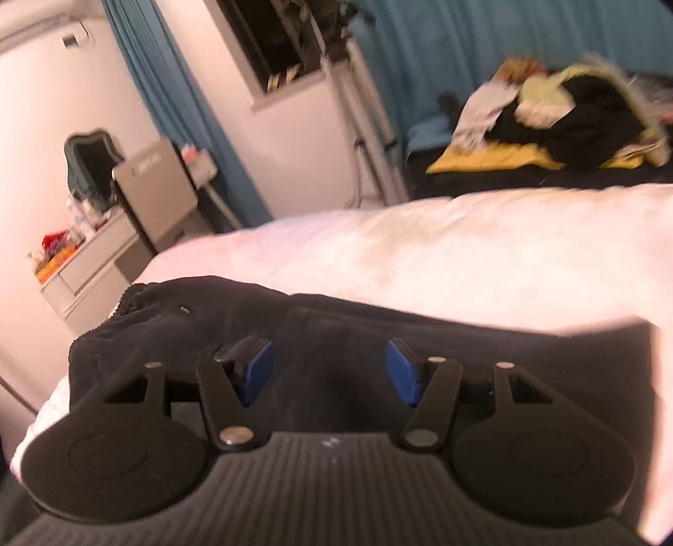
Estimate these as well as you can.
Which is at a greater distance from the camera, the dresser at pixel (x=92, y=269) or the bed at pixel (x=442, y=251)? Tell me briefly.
The more distant is the dresser.
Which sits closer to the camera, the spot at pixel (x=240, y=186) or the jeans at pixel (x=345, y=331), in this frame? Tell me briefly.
The jeans at pixel (x=345, y=331) is in front.
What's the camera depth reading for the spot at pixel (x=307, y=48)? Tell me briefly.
I'd estimate 97.7 centimeters.
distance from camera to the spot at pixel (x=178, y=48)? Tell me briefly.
Approximately 127.0 centimeters.
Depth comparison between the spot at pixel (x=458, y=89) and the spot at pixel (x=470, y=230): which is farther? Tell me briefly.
Looks like the spot at pixel (x=458, y=89).
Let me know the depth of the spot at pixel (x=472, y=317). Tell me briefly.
I'd say 24.1 centimeters.
